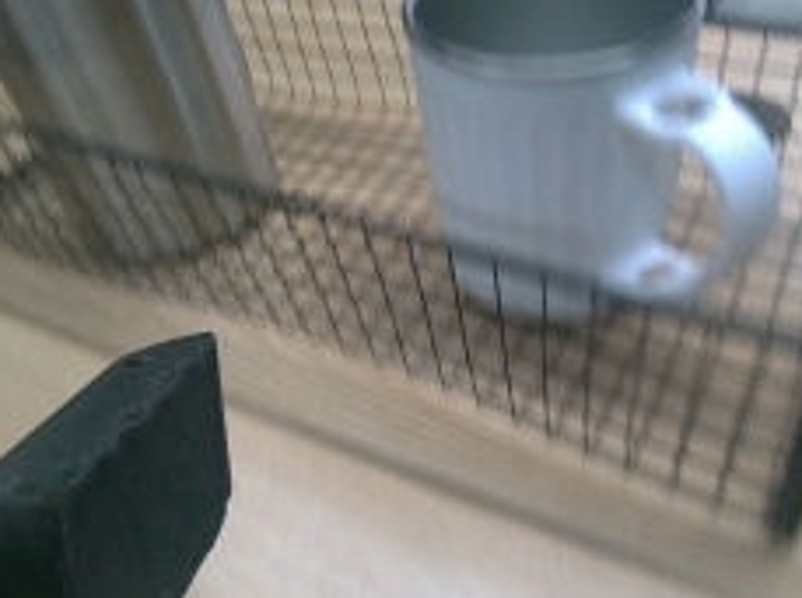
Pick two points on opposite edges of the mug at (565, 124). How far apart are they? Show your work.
True size ~ 8.7 cm
Edges: (429, 147), (733, 97)
Size in pixels = sqrt((733 - 429)**2 + (147 - 97)**2) = 308 px
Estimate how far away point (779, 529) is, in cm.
20.9
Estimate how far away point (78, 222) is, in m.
0.312
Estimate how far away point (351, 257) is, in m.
0.305
